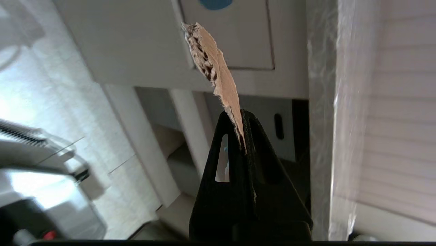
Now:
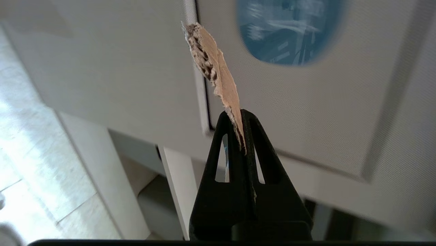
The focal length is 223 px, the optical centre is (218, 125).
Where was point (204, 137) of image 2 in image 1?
[191, 72]
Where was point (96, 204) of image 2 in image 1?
[135, 163]
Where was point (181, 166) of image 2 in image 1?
[188, 111]
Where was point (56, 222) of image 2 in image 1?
[109, 172]
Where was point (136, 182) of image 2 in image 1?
[166, 148]
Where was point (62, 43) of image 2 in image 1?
[105, 27]
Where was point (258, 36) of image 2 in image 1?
out of view
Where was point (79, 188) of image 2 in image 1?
[123, 148]
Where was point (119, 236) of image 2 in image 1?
[155, 193]
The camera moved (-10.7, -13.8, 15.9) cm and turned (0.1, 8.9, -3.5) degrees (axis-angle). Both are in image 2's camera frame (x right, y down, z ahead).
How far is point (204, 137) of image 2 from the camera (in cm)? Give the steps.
In image 1: (191, 72)
Lens distortion: small
Without the rotation = (191, 72) rotated by (-0.1, -8.9, 3.5) degrees = (158, 68)
Disparity in y = 68 - 137 = -69 px
Pixels from centre = 68 - 125 = -57 px
Depth = (focal length * move down - pixels from centre * move ahead) / disparity = (223 * (-13.8) - (-57) * 15.9) / (-69) = (-3077.4 - (-906.3)) / (-69) = -2171.1 / (-69) = 31.5 cm
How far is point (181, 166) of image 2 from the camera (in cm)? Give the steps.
In image 1: (188, 111)
Lens distortion: small
Without the rotation = (188, 111) rotated by (-0.1, -8.9, 3.5) degrees = (153, 108)
Disparity in y = 108 - 166 = -58 px
Pixels from centre = 108 - 125 = -17 px
Depth = (focal length * move down - pixels from centre * move ahead) / disparity = (223 * (-13.8) - (-17) * 15.9) / (-58) = (-3077.4 - (-270.3)) / (-58) = -2807.1 / (-58) = 48.4 cm
